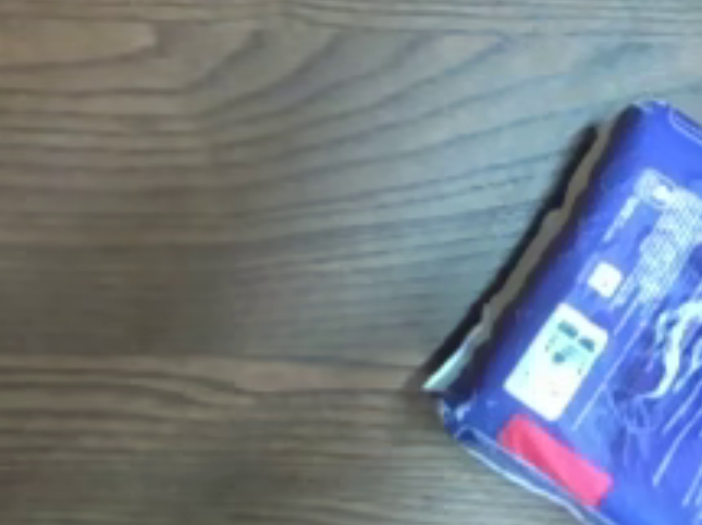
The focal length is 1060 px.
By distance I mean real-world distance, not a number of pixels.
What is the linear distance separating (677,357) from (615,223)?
0.154 feet

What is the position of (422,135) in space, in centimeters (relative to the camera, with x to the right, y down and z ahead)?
(2.8, -4.8, 39.9)

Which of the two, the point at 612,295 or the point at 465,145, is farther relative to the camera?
the point at 465,145

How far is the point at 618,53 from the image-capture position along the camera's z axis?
1.301 ft

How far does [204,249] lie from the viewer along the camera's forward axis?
1.318ft

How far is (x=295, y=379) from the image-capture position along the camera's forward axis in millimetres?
401

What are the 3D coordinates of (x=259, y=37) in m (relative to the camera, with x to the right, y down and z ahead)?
(-0.034, -0.086, 0.401)

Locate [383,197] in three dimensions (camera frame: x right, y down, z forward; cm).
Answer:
(1.3, -2.5, 40.0)

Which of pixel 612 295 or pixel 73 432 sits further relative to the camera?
pixel 73 432

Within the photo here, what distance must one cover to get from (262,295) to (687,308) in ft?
0.51

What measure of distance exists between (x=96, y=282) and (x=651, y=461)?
0.680 feet

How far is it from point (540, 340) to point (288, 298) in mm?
104

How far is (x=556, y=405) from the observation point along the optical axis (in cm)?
33.7

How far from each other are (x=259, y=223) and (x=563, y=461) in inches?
5.58

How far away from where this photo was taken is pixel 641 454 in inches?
13.19

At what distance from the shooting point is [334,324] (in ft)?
1.31

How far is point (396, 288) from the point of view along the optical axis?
15.72 inches

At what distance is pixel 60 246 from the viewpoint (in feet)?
1.32

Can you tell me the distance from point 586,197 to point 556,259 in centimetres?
2.5

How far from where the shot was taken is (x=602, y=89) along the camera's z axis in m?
0.40
